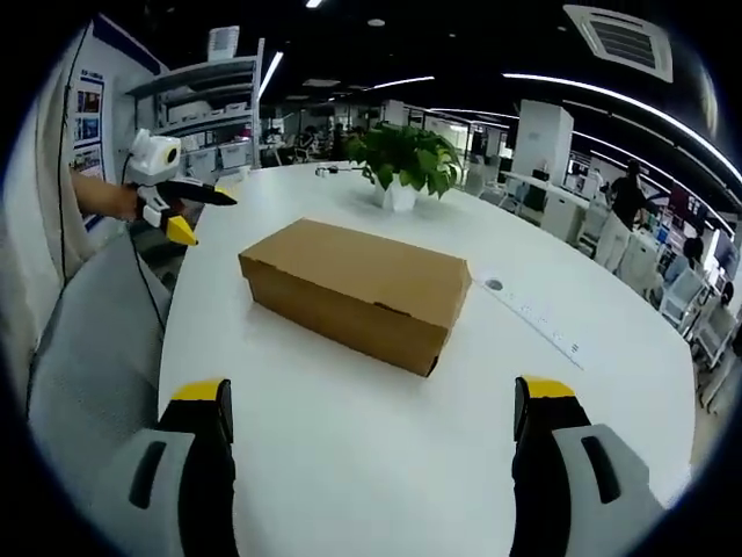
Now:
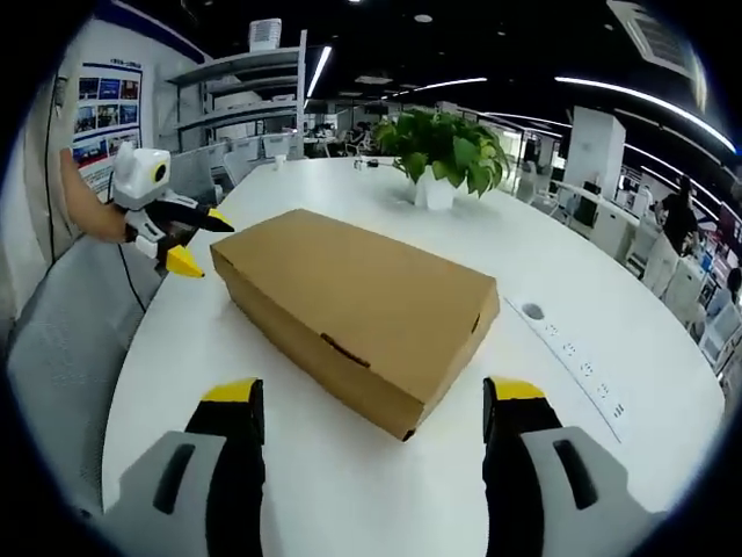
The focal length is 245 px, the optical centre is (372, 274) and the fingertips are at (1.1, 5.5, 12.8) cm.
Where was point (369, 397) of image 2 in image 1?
[404, 342]
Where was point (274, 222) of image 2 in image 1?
[287, 231]
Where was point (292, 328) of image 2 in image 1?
[338, 305]
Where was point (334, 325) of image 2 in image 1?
[380, 295]
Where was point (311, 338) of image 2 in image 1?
[360, 307]
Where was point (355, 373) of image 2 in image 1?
[396, 324]
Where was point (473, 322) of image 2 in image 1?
[458, 286]
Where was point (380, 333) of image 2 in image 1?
[408, 296]
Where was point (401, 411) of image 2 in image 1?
[428, 344]
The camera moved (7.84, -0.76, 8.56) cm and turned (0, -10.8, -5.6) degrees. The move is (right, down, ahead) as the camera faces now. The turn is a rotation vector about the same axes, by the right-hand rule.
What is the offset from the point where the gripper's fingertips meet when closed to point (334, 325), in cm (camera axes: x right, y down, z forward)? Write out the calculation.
Match in image 1: (380, 295)
Lens distortion: small
Without the rotation = (380, 295) rotated by (0, 10.8, 5.6) degrees = (425, 298)
Disparity in x = 425 − 334 = 91 px
Pixels from centre = 425 − 372 = 53 px
Depth = (focal length × move right − pixels from centre × move ahead) / disparity = (245 × 7.84 − 53 × 8.56) / 91 = (1920.8 − 453.68) / 91 = 1467.12 / 91 = 16.1 cm
Right of the camera ≈ -2.6 cm
Down from the camera ≈ 3.5 cm
From the fingertips = (right, down, depth) − fingertips = (-2.6, 3.5, 16.1) − (1.1, 5.5, 12.8) = (-3.7, -2.0, 3.3) cm
Is that point where the fingertips would close? no
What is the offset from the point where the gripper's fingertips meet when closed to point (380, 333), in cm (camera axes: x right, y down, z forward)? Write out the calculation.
Match in image 1: (408, 296)
Lens distortion: small
Without the rotation = (408, 296) rotated by (0, 10.8, 5.6) degrees = (455, 303)
Disparity in x = 455 − 380 = 75 px
Pixels from centre = 455 − 372 = 83 px
Depth = (focal length × move right − pixels from centre × move ahead) / disparity = (245 × 7.84 − 83 × 8.56) / 75 = (1920.8 − 710.48) / 75 = 1210.32 / 75 = 16.1 cm
Right of the camera = (x − centre x) × depth / focal length = (380 − 372) × 16.1 / 245 = 0.5 cm
Down from the camera = (y − centre y) × depth / focal length = (333 − 274) × 16.1 / 245 = 3.9 cm
From the fingertips = (right, down, depth) − fingertips = (0.5, 3.9, 16.1) − (1.1, 5.5, 12.8) = (-0.6, -1.6, 3.3) cm
Is that point where the fingertips would close? no
